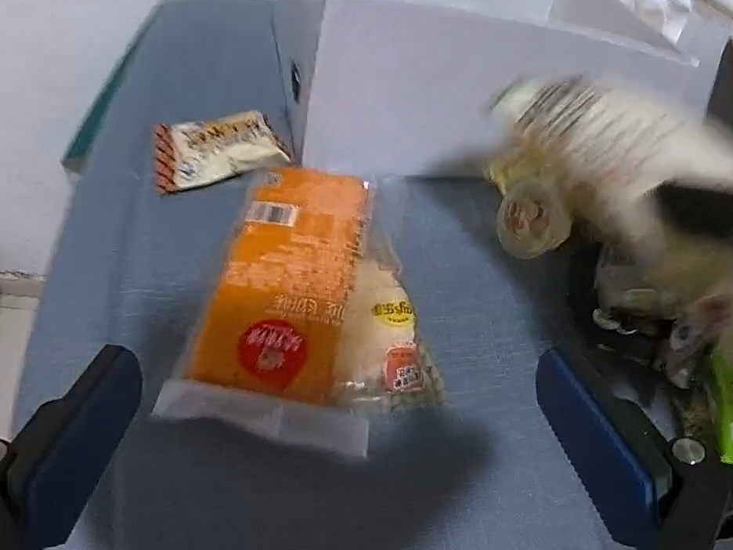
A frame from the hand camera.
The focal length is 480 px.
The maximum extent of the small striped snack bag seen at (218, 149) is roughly 8 centimetres.
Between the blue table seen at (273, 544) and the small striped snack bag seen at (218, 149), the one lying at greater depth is the small striped snack bag.
